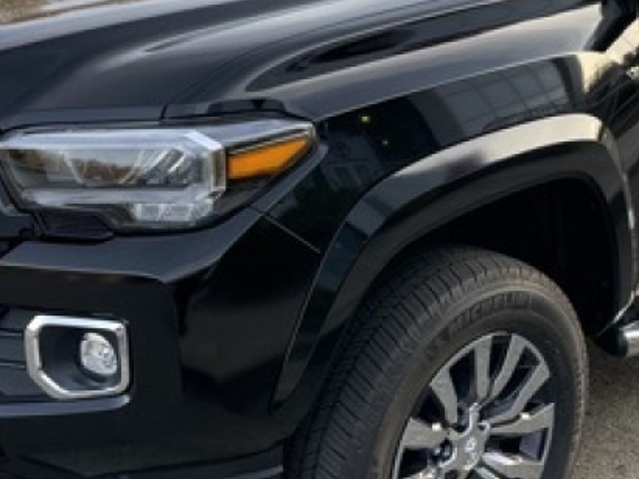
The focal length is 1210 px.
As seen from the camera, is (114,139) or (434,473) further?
(434,473)

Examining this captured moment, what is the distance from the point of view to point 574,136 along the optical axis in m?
2.79

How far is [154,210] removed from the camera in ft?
7.59

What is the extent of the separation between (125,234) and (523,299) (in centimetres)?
94

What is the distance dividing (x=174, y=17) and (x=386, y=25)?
18.6 inches

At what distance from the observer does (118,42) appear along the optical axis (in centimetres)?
255

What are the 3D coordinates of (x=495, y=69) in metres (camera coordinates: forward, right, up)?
(2.69, 0.40, 0.38)

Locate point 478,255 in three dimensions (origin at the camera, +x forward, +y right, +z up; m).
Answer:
(2.72, 0.36, -0.04)

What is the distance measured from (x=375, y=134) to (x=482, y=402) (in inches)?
29.3

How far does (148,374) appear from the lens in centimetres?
232

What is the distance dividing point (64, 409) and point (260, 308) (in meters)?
0.41

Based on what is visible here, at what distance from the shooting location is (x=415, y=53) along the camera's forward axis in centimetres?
261

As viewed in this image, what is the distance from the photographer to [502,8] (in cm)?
279

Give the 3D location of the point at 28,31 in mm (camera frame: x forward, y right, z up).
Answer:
(2615, -619, 445)

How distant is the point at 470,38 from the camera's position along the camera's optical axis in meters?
2.70

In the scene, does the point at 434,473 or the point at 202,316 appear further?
the point at 434,473

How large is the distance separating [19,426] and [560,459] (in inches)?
52.6

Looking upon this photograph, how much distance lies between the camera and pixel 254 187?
2331mm

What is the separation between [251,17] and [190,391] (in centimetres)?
86

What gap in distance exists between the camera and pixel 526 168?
2714 millimetres
